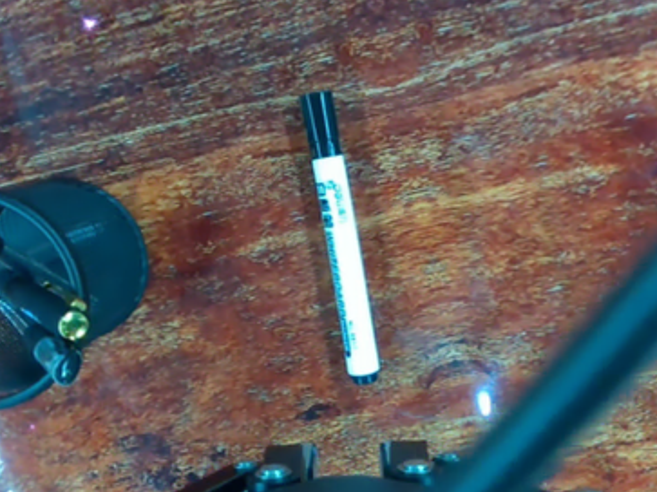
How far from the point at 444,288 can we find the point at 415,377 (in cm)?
4.8

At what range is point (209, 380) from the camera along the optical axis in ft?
1.40

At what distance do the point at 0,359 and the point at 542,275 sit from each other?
256 mm

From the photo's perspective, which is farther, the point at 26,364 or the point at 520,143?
the point at 520,143

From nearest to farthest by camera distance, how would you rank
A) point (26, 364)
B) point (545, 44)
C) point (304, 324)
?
1. point (26, 364)
2. point (545, 44)
3. point (304, 324)

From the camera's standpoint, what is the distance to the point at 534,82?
386 mm

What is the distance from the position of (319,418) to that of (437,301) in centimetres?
8.7

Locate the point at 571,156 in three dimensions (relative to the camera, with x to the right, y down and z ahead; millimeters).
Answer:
(116, -43, 390)

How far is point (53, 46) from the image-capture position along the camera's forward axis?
1.336ft

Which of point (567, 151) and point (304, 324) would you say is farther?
point (304, 324)

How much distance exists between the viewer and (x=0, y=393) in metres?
0.34

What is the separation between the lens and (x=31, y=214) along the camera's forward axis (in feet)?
1.05

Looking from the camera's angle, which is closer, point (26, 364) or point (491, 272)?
point (26, 364)

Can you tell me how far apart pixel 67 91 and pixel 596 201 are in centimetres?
26.5

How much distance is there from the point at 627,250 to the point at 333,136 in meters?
0.15

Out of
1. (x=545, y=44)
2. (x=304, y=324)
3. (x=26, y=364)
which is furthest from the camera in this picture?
(x=304, y=324)

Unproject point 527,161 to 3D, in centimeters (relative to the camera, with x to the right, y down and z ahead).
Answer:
(9.6, -4.1, 39.2)

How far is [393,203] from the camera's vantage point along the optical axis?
0.40 metres

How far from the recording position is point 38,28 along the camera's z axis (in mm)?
407

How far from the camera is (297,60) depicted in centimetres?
39.7

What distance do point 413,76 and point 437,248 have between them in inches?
3.33

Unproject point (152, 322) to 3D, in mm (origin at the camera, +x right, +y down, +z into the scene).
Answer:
(-91, 40, 425)

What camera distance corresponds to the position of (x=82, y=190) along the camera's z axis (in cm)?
40.2
